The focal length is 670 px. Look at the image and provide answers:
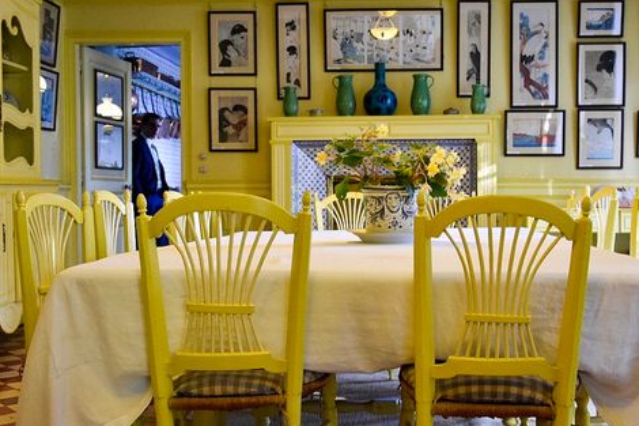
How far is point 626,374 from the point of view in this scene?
1.65 m

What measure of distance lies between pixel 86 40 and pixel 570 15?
4189 millimetres

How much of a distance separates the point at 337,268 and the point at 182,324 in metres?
0.43

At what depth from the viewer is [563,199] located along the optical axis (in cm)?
557

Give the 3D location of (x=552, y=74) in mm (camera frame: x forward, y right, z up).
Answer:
(5575, 1993, 1186)

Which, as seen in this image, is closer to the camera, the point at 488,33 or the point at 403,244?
the point at 403,244

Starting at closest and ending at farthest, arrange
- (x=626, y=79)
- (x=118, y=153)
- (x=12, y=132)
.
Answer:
(x=12, y=132) → (x=626, y=79) → (x=118, y=153)

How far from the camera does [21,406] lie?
72.4 inches

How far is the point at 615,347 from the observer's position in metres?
1.65

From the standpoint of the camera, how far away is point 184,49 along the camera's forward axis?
5963mm

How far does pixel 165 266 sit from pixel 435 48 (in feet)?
14.3

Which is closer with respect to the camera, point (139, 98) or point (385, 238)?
point (385, 238)

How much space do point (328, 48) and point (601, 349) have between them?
4.53 meters

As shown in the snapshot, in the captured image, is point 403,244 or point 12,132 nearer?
point 403,244

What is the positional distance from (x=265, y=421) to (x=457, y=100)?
3745mm

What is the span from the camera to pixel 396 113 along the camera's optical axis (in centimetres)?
569

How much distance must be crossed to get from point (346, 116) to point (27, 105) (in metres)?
2.35

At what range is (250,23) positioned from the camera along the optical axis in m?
5.87

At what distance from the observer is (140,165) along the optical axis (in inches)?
265

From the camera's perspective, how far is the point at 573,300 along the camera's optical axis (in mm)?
1540

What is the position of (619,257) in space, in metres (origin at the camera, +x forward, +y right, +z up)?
(2.07, 0.96, -0.14)

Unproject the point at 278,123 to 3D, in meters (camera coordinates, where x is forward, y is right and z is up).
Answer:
(5.59, -0.34, 0.74)

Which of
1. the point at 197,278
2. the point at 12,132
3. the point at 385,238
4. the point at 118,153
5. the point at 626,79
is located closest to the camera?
the point at 197,278
